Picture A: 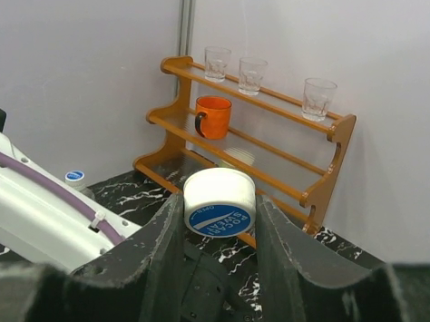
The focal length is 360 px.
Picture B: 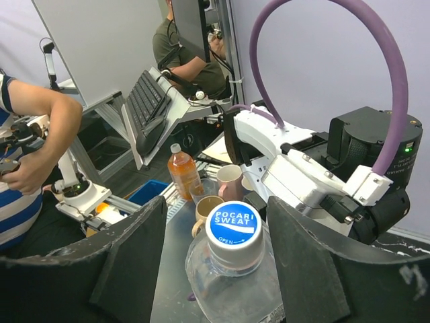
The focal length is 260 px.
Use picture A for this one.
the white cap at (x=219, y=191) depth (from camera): 13.0 cm.
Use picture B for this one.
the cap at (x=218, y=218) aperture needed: 2.7 cm.
